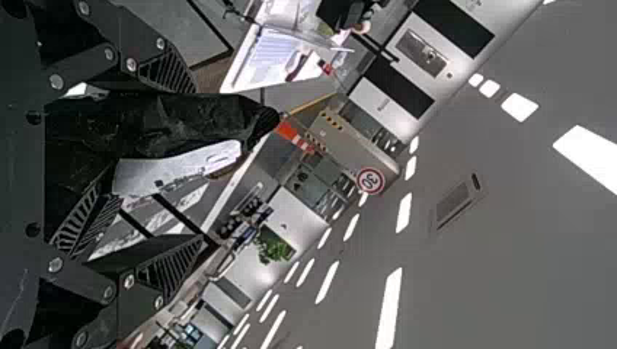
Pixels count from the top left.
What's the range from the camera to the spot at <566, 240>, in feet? Around 7.0 feet.
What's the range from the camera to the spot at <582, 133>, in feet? Around 9.3 feet.
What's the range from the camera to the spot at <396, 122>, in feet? Around 29.2 feet.
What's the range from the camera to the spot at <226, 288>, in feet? Around 31.9 feet.
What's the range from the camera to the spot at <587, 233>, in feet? Around 6.7 feet.
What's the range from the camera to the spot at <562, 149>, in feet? Around 9.5 feet.
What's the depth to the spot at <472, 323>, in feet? Around 7.7 feet.
